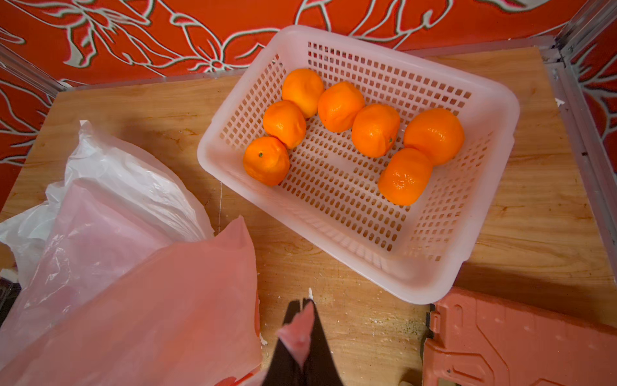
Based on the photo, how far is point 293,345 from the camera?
70mm

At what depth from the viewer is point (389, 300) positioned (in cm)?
31.2

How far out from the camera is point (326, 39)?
338 mm

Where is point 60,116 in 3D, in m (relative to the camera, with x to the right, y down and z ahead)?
(-0.653, -0.186, 0.548)

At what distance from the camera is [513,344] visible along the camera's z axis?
23.5 cm

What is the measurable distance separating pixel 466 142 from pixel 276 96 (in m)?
0.305

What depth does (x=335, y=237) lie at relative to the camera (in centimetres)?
26.5

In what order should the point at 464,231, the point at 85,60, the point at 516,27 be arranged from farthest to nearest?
the point at 85,60, the point at 516,27, the point at 464,231

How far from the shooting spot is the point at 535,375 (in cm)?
22.6

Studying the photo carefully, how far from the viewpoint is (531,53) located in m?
0.388

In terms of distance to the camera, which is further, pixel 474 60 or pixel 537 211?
pixel 474 60

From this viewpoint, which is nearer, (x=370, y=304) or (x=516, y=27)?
(x=370, y=304)

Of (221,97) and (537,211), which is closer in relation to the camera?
(537,211)

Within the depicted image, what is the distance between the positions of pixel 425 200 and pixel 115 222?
0.501 m

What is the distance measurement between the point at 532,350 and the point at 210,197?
0.470m

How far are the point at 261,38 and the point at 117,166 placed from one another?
1.174ft

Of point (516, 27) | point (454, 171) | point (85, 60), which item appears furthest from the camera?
point (85, 60)

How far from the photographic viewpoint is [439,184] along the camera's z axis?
12.69 inches

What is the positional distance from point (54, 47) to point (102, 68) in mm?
90

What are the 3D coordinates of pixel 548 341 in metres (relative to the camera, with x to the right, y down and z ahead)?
(0.243, 0.140, 0.232)

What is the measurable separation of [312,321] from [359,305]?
267 mm

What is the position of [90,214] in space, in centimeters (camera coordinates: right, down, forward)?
(-36.9, 3.4, 35.8)

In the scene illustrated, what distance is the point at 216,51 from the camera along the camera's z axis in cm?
47.8
